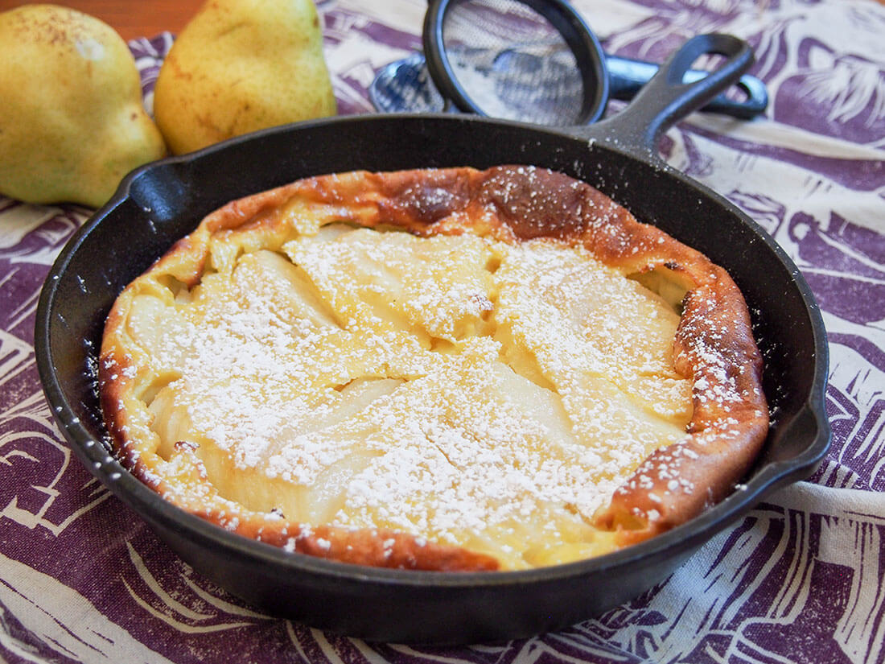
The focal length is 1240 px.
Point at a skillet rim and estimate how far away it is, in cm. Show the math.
Location: (396, 575)
Edge pixels: (40, 373), (825, 437)
Size in the image = √((825 − 40)² + (437 − 373)²) = 788 px
True size ≈ 18.5 cm
Distance from the camera = focal length × true size / size in the image = 1240 × 18.5 / 788 = 29.1 cm
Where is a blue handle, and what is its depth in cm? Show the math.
Location: (644, 72)
Edge pixels: (609, 72), (767, 102)
Size in the image = √((767 − 609)² + (102 − 72)²) = 161 px
True size ≈ 6.3 cm
Distance from the camera = focal length × true size / size in the image = 1240 × 6.3 / 161 = 48.5 cm
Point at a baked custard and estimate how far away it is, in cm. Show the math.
Location: (434, 373)
Edge pixels: (99, 362), (758, 383)
Size in the image = √((758 − 99)² + (383 − 362)²) = 659 px
True size ≈ 18.5 cm
Distance from the camera = focal length × true size / size in the image = 1240 × 18.5 / 659 = 34.8 cm
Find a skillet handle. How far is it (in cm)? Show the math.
Location: (673, 96)
Edge pixels: (607, 142), (743, 41)
Size in the image = √((743 − 607)² + (142 − 41)²) = 169 px
True size ≈ 5.7 cm
Distance from the camera = focal length × true size / size in the image = 1240 × 5.7 / 169 = 41.8 cm
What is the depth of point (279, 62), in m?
0.449
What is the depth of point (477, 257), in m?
0.388
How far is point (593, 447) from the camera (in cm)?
32.6
